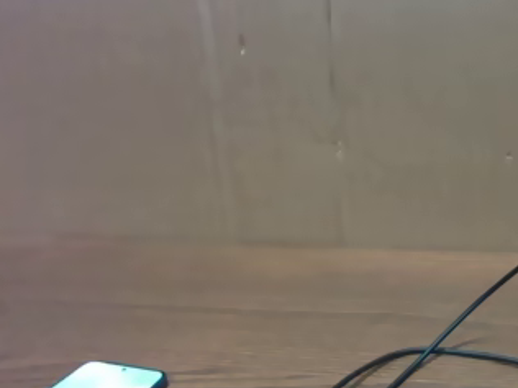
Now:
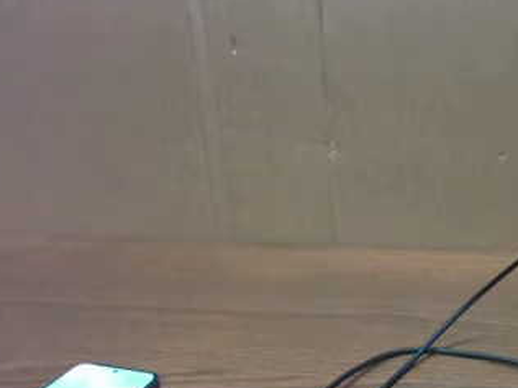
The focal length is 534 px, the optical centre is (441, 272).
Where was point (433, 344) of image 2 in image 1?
[440, 344]
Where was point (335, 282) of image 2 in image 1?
[341, 282]
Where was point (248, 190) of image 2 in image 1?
[255, 190]
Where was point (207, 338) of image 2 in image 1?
[214, 336]
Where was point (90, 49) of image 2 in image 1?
[100, 49]
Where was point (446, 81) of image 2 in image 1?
[454, 81]
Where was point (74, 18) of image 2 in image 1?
[84, 18]
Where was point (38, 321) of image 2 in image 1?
[47, 319]
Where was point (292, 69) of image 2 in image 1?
[300, 69]
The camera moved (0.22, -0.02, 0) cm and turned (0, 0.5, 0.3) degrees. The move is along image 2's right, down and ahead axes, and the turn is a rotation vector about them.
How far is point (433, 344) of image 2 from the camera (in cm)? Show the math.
In image 1: (440, 344)
Lens distortion: small
With the camera's turn undone = (440, 344) rotated by (0, -0.5, -0.3) degrees = (436, 344)
Disparity in x = 436 − 433 = 3 px, too small to triangulate
Depth by eye ≈ 46.0 cm
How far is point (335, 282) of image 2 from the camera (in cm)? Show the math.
In image 1: (341, 282)
Lens distortion: small
With the camera's turn undone = (341, 282) rotated by (0, -0.5, -0.3) degrees = (336, 283)
Disparity in x = 336 − 335 = 1 px, too small to triangulate
Depth by eye ≈ 56.2 cm
